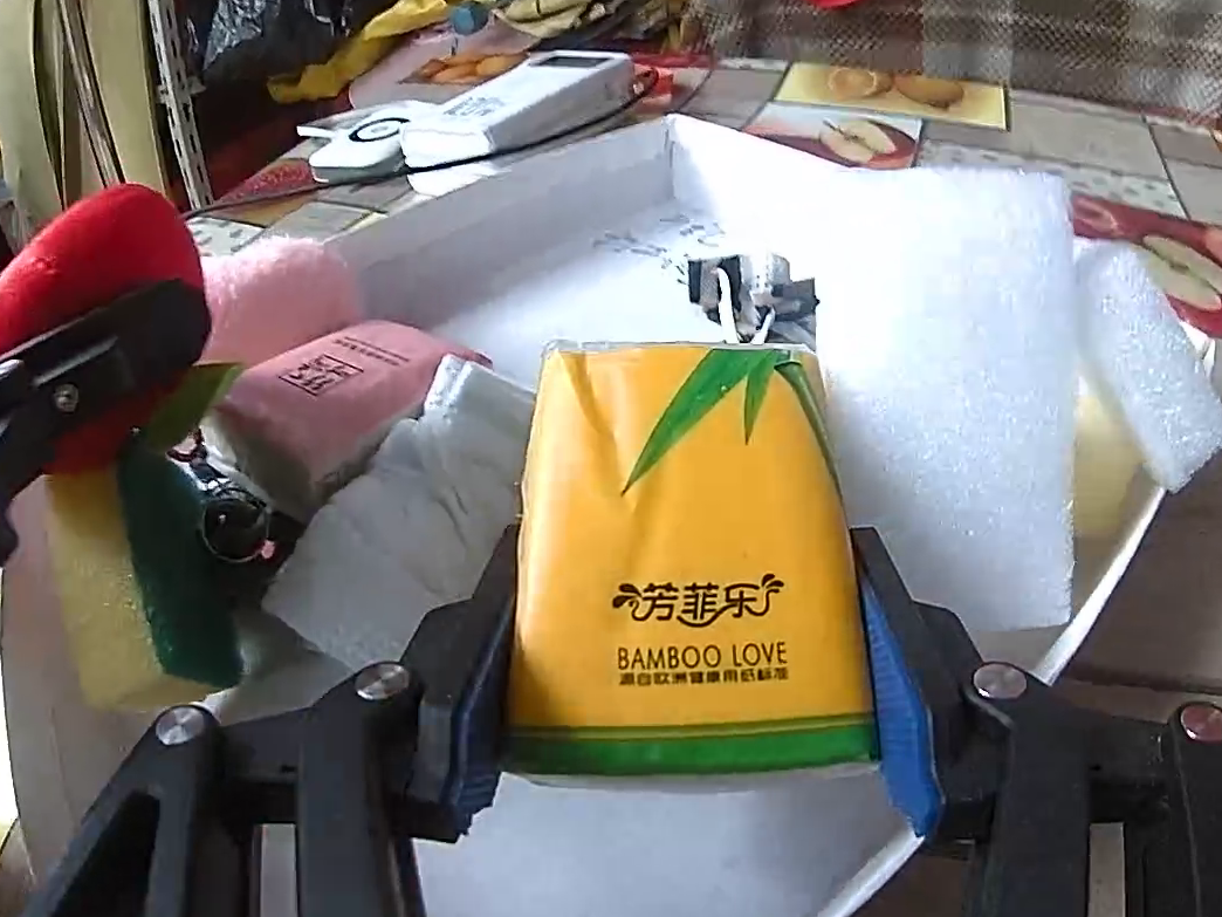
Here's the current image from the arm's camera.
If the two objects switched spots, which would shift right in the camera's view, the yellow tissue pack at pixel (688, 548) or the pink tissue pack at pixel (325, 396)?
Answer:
The pink tissue pack
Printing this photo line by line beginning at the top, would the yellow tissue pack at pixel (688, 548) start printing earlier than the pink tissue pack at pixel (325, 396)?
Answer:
No
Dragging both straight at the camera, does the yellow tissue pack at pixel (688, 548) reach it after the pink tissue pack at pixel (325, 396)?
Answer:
No
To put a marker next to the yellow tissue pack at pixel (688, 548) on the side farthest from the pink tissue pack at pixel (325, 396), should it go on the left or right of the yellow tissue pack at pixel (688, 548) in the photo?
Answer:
Right
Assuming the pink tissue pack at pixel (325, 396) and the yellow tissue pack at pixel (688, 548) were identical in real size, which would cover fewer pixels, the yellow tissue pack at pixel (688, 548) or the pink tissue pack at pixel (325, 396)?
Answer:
The pink tissue pack
